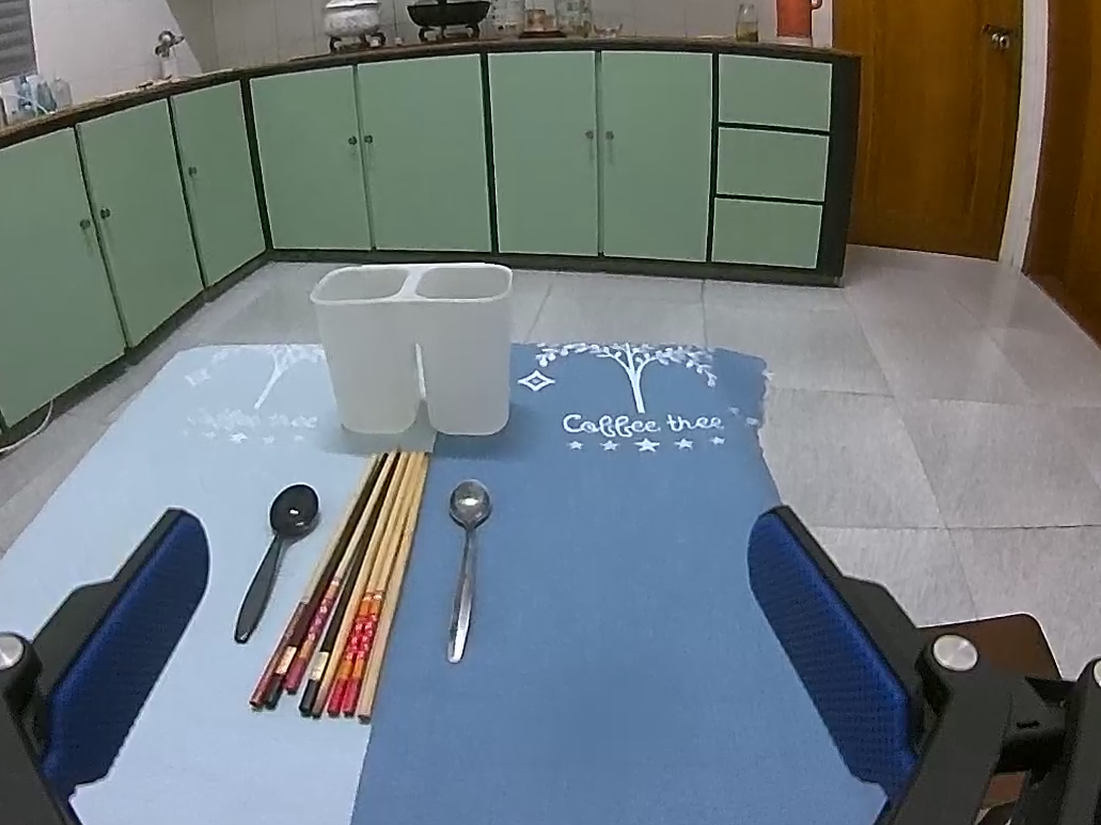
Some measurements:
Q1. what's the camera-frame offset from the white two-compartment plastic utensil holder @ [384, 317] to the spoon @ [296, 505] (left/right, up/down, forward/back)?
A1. Left 0.060 m; down 0.133 m; back 0.042 m

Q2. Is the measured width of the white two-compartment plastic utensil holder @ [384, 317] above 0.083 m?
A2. Yes

